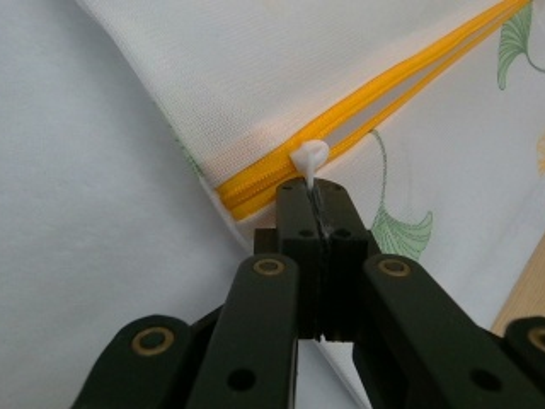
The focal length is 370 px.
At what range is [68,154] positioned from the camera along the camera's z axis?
0.363 ft

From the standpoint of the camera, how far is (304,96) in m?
0.141

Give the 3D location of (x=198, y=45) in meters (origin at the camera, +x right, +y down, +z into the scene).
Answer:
(-0.025, -0.054, 0.125)

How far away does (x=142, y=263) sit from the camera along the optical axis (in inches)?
4.52

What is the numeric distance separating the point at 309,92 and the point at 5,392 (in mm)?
134

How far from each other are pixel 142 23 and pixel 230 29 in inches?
1.16

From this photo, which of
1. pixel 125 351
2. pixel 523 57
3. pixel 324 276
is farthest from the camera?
pixel 523 57

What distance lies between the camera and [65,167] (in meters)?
0.110

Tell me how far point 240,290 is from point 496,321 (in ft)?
0.594

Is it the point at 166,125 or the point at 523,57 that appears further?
the point at 523,57

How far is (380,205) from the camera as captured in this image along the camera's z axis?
0.156 m

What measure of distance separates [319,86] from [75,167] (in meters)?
0.094

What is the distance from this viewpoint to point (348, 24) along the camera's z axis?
166mm

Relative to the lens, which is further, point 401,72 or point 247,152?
point 401,72

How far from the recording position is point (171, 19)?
0.128m

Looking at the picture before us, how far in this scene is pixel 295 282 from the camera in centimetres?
7.0

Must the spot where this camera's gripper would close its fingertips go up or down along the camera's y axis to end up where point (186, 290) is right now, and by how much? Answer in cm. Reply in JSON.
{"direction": "down", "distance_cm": 2.6}

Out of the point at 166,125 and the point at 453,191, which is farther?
the point at 453,191

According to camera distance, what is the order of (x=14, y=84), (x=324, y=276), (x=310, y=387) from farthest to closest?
(x=310, y=387)
(x=14, y=84)
(x=324, y=276)

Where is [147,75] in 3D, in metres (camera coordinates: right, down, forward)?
(-0.040, -0.041, 0.119)

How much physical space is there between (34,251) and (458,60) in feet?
0.693

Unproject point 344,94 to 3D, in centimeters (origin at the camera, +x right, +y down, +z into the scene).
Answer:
(3.0, -4.6, 15.5)

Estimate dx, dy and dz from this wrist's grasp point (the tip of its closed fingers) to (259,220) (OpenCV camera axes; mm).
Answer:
(-13, 3, 3)

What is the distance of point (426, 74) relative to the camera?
184mm

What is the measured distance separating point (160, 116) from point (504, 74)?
20.1 cm

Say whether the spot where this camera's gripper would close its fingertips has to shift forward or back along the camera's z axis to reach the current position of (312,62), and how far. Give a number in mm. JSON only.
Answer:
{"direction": "forward", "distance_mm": 39}

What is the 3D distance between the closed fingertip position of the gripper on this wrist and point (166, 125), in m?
0.053
